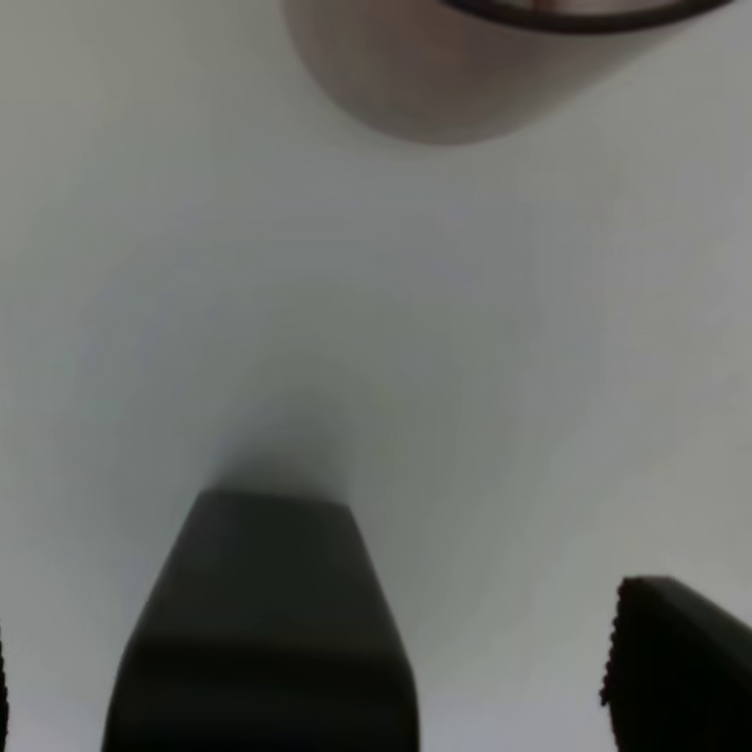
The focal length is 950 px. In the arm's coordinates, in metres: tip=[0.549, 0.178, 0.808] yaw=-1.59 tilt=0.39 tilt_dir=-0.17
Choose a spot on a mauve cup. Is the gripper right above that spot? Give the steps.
Mauve cup: pixel (453, 93)
Spot straight below the gripper: (298, 580)
Gap right in the image ≈ 0.029 m
Gap up in the image ≈ 0.077 m
Image right, in the arm's axes = (cos(yaw), sin(yaw)) = (cos(-1.59), sin(-1.59)) = (-0.019, -1.000)
Image up, in the arm's axes = (-sin(yaw), cos(yaw)) = (1.000, -0.019)
Move = gap right · image right + gap up · image up = 0.029 · (-0.019, -1.000) + 0.077 · (1.000, -0.019) = (0.076, -0.030) m
Goal = tip + move = (0.549, 0.178) + (0.076, -0.030) = (0.625, 0.148) m
Length of the move = √(0.076² + (-0.030)²) = 0.082 m
Lined up (within 0.02 m)? 0.082 ≥ 0.02, so no
